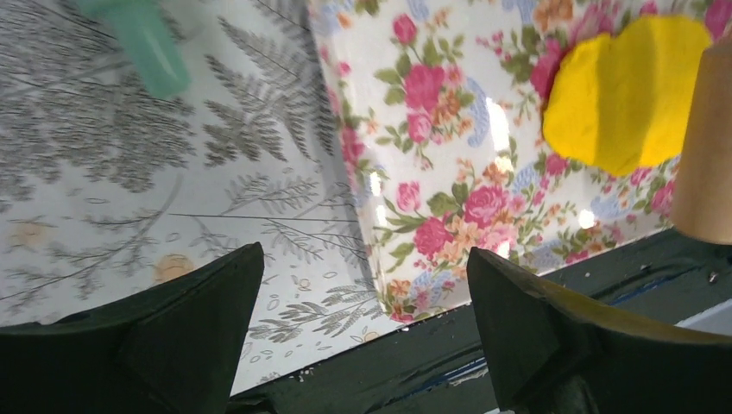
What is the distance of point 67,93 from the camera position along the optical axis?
16.4cm

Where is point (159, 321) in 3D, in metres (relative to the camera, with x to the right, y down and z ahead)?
(-0.045, 0.024, 0.079)

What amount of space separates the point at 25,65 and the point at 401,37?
16.9 cm

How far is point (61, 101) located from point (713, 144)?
0.30 m

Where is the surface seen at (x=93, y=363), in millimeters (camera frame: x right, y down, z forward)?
(-45, 25, 60)

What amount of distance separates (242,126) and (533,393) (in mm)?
168

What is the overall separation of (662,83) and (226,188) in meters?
0.27

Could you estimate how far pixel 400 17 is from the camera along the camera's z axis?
0.19 metres

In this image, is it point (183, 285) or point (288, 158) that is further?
point (288, 158)

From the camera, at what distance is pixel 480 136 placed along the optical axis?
0.726 feet

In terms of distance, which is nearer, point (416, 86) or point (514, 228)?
point (416, 86)

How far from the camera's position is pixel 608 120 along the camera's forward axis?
23.1 cm

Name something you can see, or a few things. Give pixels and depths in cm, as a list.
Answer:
- dough (621, 96): 22.7 cm

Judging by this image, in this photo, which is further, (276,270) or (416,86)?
(276,270)

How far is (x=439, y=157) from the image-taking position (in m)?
0.22

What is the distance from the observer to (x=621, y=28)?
8.64 inches

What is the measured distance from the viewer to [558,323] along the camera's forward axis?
3.10 inches

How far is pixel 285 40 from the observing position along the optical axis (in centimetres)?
17.9
